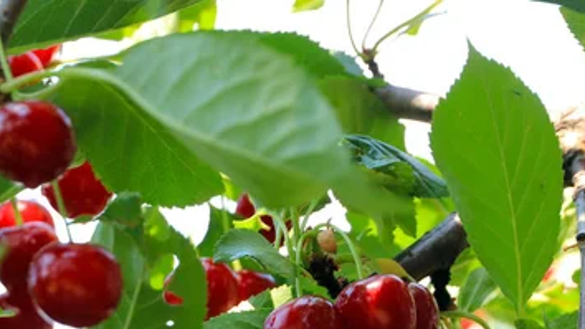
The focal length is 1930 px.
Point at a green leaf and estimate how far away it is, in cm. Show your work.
Position in the image: (501, 172)
Endpoints: (475, 50), (524, 308)
Span in pixels = √((524 − 475)² + (308 − 50)²) = 263 px
True span ≈ 7.4 cm
Depth = focal length × true span / span in pixels = 1930 × 7.4 / 263 = 54.3 cm
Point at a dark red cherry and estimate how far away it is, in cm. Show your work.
Position in the image: (75, 283)
Endpoints: (30, 273), (121, 293)
Span in pixels = √((121 − 30)² + (293 − 273)²) = 93 px
True span ≈ 2.2 cm
Depth = focal length × true span / span in pixels = 1930 × 2.2 / 93 = 45.7 cm
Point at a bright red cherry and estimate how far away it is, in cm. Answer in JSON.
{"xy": [30, 141], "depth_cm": 45.8}
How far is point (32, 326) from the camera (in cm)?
52.4
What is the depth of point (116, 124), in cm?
51.2
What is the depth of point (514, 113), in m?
0.539
